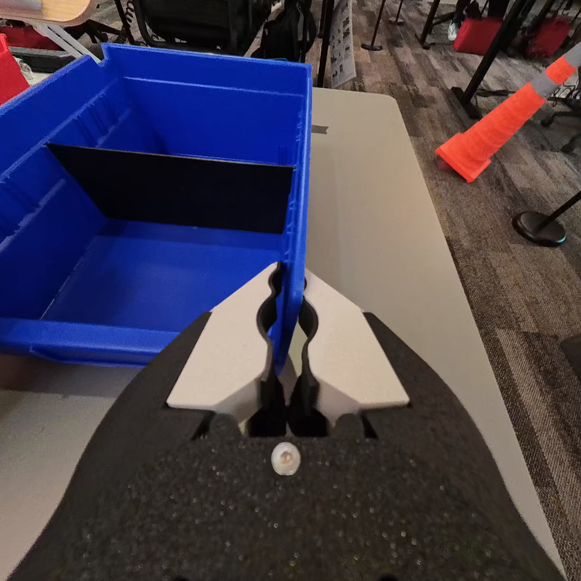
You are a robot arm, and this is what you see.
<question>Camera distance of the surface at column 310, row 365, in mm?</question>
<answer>74 millimeters</answer>
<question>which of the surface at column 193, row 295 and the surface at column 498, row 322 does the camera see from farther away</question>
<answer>The surface at column 498, row 322</answer>
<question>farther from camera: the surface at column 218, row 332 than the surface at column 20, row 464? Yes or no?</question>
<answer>No</answer>
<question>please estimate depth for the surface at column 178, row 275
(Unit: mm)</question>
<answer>223 millimeters</answer>
